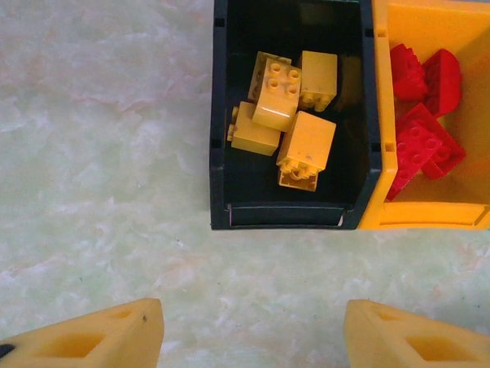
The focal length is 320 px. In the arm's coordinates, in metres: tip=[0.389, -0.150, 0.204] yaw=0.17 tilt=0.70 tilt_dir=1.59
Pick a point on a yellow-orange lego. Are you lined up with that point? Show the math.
Yellow-orange lego: pixel (317, 65)
Where the gripper would land if lowered straight down: (227, 267)
Offset right in the image ≈ 0.072 m
Offset up in the image ≈ 0.174 m
Image right, in the arm's axes = (cos(yaw), sin(yaw)) = (cos(0.17), sin(0.17)) = (0.986, 0.169)
Image up, in the arm's axes = (-sin(yaw), cos(yaw)) = (-0.169, 0.986)
Move = offset right × image right + offset up × image up = 0.072 × (0.986, 0.169) + 0.174 × (-0.169, 0.986) = (0.042, 0.184) m
New position = tip + move = (0.389, -0.150) + (0.042, 0.184) = (0.431, 0.034) m
Length of the move = √(0.042² + 0.184²) = 0.189 m
Lined up (within 0.02 m)? 0.189 ≥ 0.02, so no
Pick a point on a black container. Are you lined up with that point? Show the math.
Black container: pixel (283, 28)
Where the gripper would land if lowered straight down: (227, 267)
Offset right in the image ≈ 0.039 m
Offset up in the image ≈ 0.200 m
Image right, in the arm's axes = (cos(yaw), sin(yaw)) = (cos(0.17), sin(0.17)) = (0.986, 0.169)
Image up, in the arm's axes = (-sin(yaw), cos(yaw)) = (-0.169, 0.986)
Move = offset right × image right + offset up × image up = 0.039 × (0.986, 0.169) + 0.200 × (-0.169, 0.986) = (0.005, 0.204) m
New position = tip + move = (0.389, -0.150) + (0.005, 0.204) = (0.394, 0.054) m
Length of the move = √(0.005² + 0.204²) = 0.204 m
Lined up (within 0.02 m)? 0.204 ≥ 0.02, so no
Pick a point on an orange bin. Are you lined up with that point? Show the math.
Orange bin: pixel (470, 199)
Where the gripper would land if lowered straight down: (227, 267)
Offset right in the image ≈ 0.216 m
Offset up in the image ≈ 0.063 m
Image right, in the arm's axes = (cos(yaw), sin(yaw)) = (cos(0.17), sin(0.17)) = (0.986, 0.169)
Image up, in the arm's axes = (-sin(yaw), cos(yaw)) = (-0.169, 0.986)
Move = offset right × image right + offset up × image up = 0.216 × (0.986, 0.169) + 0.063 × (-0.169, 0.986) = (0.202, 0.099) m
New position = tip + move = (0.389, -0.150) + (0.202, 0.099) = (0.591, -0.051) m
Length of the move = √(0.202² + 0.099²) = 0.225 m
Lined up (within 0.02 m)? 0.225 ≥ 0.02, so no
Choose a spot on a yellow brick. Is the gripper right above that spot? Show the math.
Yellow brick: pixel (248, 136)
Where the gripper would land if lowered straight down: (227, 267)
Offset right in the image ≈ 0.012 m
Offset up in the image ≈ 0.107 m
Image right, in the arm's axes = (cos(yaw), sin(yaw)) = (cos(0.17), sin(0.17)) = (0.986, 0.169)
Image up, in the arm's axes = (-sin(yaw), cos(yaw)) = (-0.169, 0.986)
Move = offset right × image right + offset up × image up = 0.012 × (0.986, 0.169) + 0.107 × (-0.169, 0.986) = (-0.006, 0.108) m
New position = tip + move = (0.389, -0.150) + (-0.006, 0.108) = (0.383, -0.042) m
Length of the move = √((-0.006)² + 0.108²) = 0.108 m
Lined up (within 0.02 m)? 0.108 ≥ 0.02, so no
